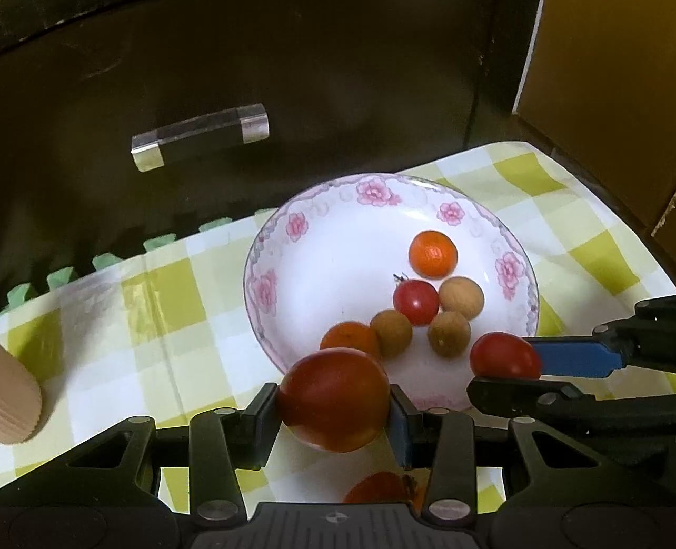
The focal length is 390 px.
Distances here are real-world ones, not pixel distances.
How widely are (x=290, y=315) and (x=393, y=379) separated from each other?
0.072m

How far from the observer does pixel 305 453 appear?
7.81 inches

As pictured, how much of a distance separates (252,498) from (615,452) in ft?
0.569

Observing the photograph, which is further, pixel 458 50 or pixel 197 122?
pixel 458 50

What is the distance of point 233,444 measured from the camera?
0.327 ft

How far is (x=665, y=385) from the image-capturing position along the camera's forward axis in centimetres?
21.1

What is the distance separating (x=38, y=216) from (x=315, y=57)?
22.5 centimetres

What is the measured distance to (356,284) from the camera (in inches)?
10.25

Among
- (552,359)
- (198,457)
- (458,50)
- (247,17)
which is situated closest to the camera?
(198,457)

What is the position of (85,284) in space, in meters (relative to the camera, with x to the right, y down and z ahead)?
(-0.193, 0.004, 0.256)

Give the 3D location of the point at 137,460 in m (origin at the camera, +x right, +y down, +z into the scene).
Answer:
(-0.044, 0.040, 0.071)

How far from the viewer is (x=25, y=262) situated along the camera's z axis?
242 millimetres

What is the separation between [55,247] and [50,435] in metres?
0.143

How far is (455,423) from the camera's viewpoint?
9.6 cm

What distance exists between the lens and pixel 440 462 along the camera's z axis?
0.076 metres

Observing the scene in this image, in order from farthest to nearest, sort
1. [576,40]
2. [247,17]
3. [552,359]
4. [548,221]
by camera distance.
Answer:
[576,40] → [548,221] → [247,17] → [552,359]

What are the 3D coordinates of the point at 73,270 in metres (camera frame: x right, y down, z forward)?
(-0.214, -0.007, 0.267)

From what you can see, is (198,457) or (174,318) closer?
(198,457)

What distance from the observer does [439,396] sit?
0.203m

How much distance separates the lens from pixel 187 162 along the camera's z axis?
0.254 m

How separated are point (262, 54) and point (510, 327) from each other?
230mm

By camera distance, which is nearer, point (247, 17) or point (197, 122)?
point (247, 17)

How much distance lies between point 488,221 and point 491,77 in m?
0.135
